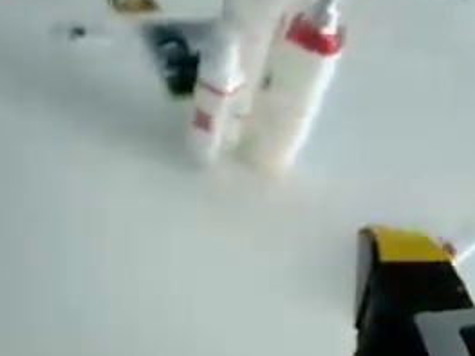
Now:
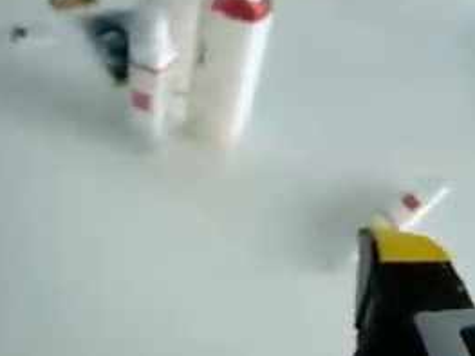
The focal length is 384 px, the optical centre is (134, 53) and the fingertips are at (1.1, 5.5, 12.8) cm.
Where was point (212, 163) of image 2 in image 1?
[261, 189]
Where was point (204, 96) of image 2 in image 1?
[262, 121]
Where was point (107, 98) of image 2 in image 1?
[162, 111]
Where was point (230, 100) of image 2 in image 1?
[289, 128]
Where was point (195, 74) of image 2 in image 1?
[258, 99]
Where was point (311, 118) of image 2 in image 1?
[361, 154]
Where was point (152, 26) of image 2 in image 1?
[225, 47]
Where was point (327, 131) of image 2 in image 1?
[376, 169]
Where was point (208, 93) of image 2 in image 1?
[267, 118]
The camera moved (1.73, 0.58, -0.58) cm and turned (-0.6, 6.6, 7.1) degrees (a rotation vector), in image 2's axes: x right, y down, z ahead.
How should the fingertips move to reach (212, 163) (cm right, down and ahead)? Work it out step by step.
Same point in image 1: (261, 189)
Lens distortion: too large to triangulate
Depth: about 29.2 cm
Right of the camera: about 6.2 cm
Down from the camera: about 8.8 cm
Offset = (right, down, depth) - fingertips = (6.2, 8.8, 29.2) - (1.1, 5.5, 12.8) = (5.1, 3.3, 16.4) cm
Would closing now pinch that exact spot? no
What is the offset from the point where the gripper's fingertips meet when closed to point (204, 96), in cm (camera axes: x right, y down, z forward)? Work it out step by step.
Same point in image 1: (262, 121)
Lens distortion: too large to triangulate
Depth: about 29.3 cm
Right of the camera: about 5.5 cm
Down from the camera: about 3.4 cm
Offset = (right, down, depth) - fingertips = (5.5, 3.4, 29.3) - (1.1, 5.5, 12.8) = (4.4, -2.1, 16.5) cm
Would closing now pinch that exact spot? no
